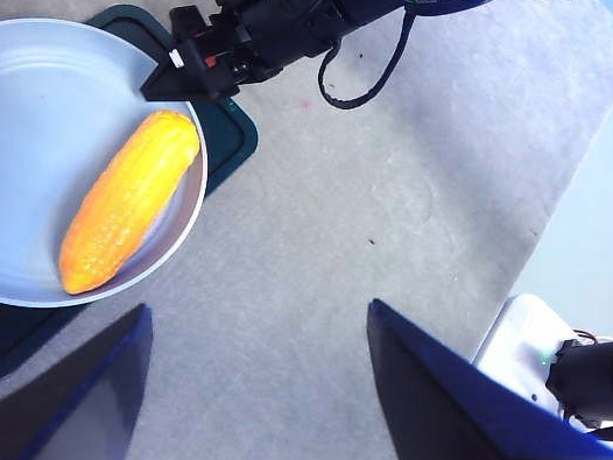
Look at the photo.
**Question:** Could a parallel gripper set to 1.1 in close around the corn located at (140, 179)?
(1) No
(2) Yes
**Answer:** 1

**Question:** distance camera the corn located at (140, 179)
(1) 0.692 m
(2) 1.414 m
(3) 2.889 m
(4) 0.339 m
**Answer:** 4

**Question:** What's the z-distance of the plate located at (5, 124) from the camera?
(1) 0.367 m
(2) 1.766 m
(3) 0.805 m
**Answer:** 1

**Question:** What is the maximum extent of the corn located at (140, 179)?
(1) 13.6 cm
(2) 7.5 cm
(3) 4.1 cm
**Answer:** 1

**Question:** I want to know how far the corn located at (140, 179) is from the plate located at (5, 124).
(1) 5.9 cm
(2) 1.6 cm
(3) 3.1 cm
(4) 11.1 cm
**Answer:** 4

